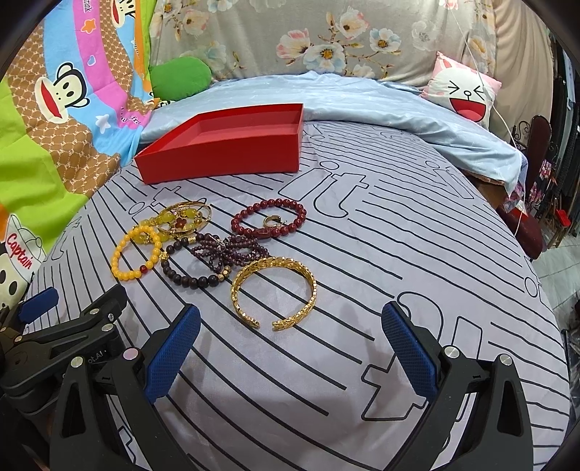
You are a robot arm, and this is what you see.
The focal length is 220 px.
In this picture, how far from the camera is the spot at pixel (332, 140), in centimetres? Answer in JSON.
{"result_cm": 35.4}
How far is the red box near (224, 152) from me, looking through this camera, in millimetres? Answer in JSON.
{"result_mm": 249}
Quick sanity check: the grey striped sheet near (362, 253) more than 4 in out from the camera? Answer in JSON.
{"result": true}
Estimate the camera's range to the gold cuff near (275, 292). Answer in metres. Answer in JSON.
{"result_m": 0.156}
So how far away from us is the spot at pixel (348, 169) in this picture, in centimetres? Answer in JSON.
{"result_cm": 27.6}
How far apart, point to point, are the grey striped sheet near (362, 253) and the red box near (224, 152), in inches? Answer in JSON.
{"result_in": 7.8}
